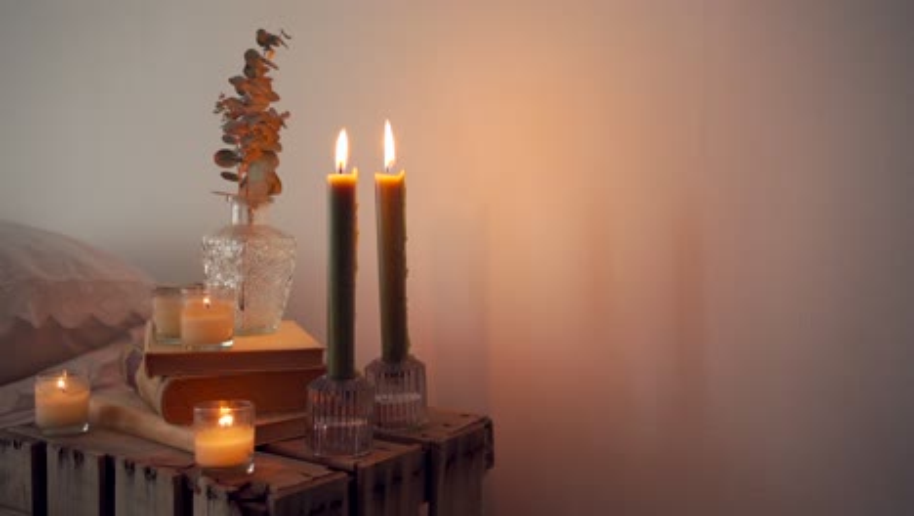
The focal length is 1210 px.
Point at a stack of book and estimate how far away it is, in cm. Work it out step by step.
Location: (235, 376)
Endpoints: (137, 382), (325, 370)
Size in pixels = sqrt((325 - 137)**2 + (382 - 370)**2) = 188 px
Actual size ~ 16.3 cm
Depth = focal length * actual size / size in pixels = 1210 * 16.3 / 188 = 104.9 cm
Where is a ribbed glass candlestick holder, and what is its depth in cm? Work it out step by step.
Location: (340, 417)
Endpoints: (338, 456), (342, 380)
Size in pixels = sqrt((342 - 338)**2 + (456 - 380)**2) = 76 px
Actual size ~ 6.2 cm
Depth = focal length * actual size / size in pixels = 1210 * 6.2 / 76 = 98.7 cm
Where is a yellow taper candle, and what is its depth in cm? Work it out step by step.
Location: (340, 266)
Endpoints: (340, 378), (342, 129)
Size in pixels = sqrt((342 - 340)**2 + (378 - 129)**2) = 249 px
Actual size ~ 20.4 cm
Depth = focal length * actual size / size in pixels = 1210 * 20.4 / 249 = 99.1 cm
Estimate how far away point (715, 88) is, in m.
1.14
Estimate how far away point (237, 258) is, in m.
1.15
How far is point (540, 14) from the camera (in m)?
1.25
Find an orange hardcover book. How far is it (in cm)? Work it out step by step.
Location: (227, 387)
Endpoints: (139, 393), (325, 370)
Size in pixels = sqrt((325 - 139)**2 + (393 - 370)**2) = 187 px
Actual size ~ 16.1 cm
Depth = focal length * actual size / size in pixels = 1210 * 16.1 / 187 = 104.2 cm
